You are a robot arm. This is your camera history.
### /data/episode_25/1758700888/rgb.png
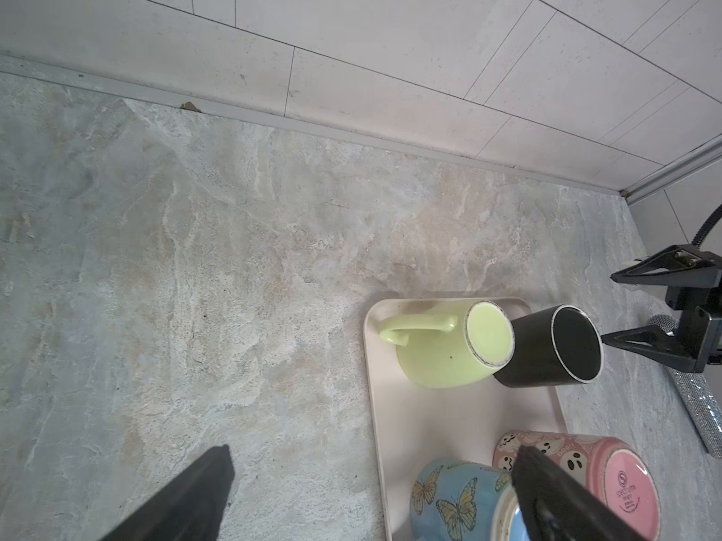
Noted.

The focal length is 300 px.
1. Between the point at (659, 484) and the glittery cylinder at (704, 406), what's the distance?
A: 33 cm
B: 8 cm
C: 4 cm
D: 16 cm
D: 16 cm
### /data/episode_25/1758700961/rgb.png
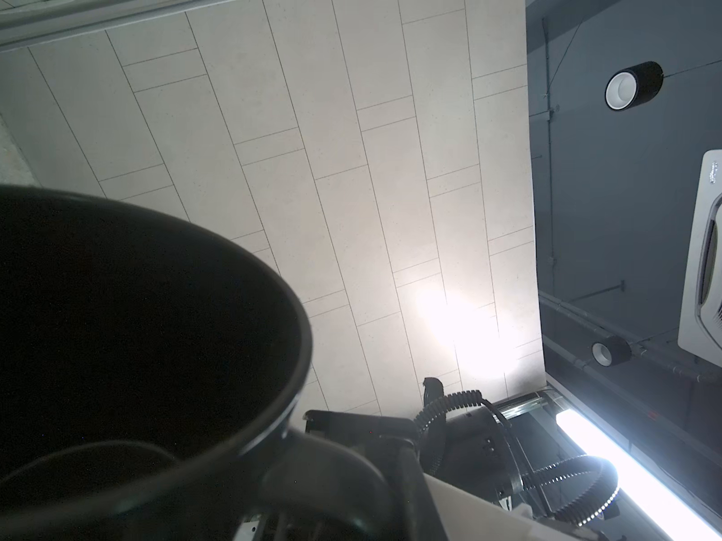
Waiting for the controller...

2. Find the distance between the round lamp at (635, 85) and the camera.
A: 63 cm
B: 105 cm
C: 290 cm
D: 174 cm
D: 174 cm
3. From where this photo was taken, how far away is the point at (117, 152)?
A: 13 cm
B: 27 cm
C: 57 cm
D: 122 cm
C: 57 cm
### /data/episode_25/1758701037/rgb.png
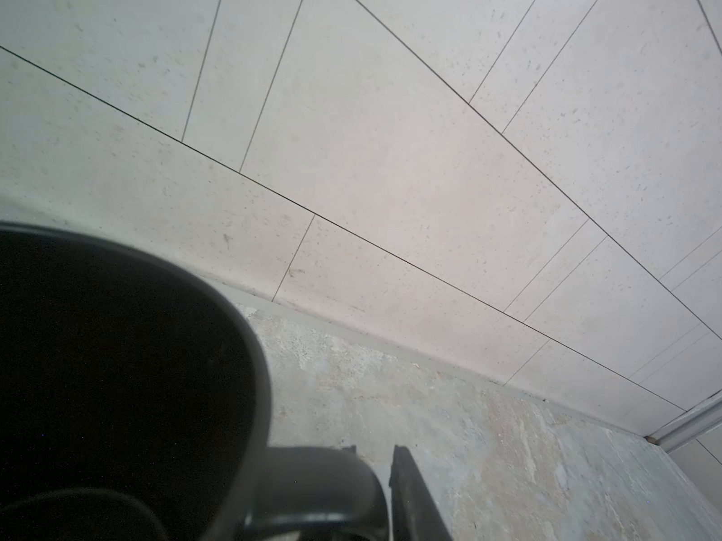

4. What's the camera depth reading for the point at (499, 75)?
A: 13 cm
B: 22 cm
B: 22 cm
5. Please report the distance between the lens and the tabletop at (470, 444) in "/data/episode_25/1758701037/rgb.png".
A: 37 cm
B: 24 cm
B: 24 cm
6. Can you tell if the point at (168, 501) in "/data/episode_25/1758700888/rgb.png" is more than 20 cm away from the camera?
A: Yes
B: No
B: No
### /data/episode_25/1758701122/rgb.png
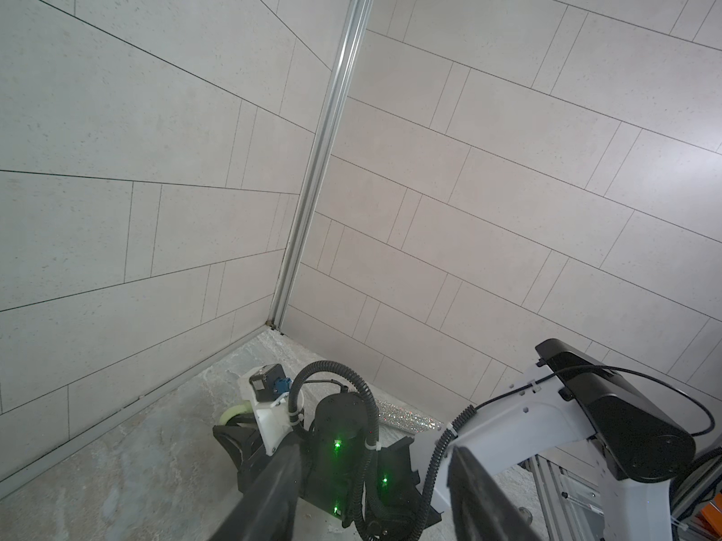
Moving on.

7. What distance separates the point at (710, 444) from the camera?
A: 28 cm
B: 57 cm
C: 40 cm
B: 57 cm
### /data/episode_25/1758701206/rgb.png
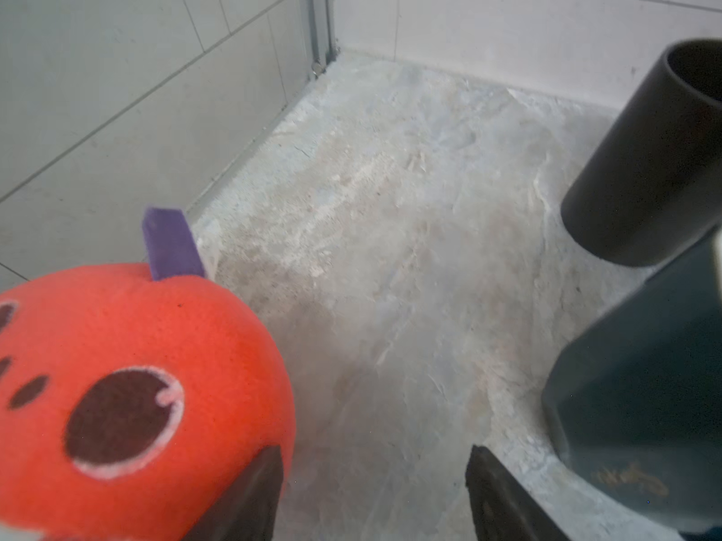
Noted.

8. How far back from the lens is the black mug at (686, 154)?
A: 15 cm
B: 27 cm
A: 15 cm
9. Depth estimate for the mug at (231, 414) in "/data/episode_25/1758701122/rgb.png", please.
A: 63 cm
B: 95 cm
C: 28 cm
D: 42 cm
D: 42 cm
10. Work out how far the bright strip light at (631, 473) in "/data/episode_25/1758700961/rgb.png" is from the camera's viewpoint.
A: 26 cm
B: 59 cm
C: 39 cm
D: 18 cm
B: 59 cm
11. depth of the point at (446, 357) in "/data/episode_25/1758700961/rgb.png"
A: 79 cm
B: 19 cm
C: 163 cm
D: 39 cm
A: 79 cm
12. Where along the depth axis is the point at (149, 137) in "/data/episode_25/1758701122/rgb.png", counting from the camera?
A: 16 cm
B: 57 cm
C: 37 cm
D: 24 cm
C: 37 cm
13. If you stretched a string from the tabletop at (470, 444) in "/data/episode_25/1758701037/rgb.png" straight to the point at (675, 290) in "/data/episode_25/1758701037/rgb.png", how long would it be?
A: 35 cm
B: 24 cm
A: 35 cm
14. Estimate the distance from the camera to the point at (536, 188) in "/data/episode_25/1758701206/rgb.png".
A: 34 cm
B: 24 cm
B: 24 cm
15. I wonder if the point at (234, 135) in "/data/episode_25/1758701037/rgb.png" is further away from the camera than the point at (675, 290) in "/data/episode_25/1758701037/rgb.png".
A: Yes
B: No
B: No
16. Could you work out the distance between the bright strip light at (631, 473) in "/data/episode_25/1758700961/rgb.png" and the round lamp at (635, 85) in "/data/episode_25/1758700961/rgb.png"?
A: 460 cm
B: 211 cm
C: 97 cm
B: 211 cm
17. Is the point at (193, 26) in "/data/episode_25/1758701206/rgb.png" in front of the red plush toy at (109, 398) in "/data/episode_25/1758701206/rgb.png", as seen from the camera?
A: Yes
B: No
B: No
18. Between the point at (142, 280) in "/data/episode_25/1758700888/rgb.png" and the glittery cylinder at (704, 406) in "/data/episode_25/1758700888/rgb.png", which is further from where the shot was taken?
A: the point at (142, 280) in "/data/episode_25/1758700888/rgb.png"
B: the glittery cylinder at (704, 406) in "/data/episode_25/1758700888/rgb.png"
B: the glittery cylinder at (704, 406) in "/data/episode_25/1758700888/rgb.png"
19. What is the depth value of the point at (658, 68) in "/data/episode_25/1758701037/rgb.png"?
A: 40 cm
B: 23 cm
B: 23 cm
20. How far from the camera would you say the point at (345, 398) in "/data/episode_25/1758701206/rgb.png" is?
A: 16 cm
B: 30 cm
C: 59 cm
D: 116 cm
A: 16 cm
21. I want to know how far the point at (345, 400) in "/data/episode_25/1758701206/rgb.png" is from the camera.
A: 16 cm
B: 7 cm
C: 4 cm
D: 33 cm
A: 16 cm
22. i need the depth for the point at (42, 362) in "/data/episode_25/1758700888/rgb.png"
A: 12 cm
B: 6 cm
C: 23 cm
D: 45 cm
C: 23 cm
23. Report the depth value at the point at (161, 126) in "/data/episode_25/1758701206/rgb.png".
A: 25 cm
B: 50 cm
A: 25 cm
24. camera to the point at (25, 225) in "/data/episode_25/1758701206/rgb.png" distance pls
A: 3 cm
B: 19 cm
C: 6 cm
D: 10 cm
B: 19 cm
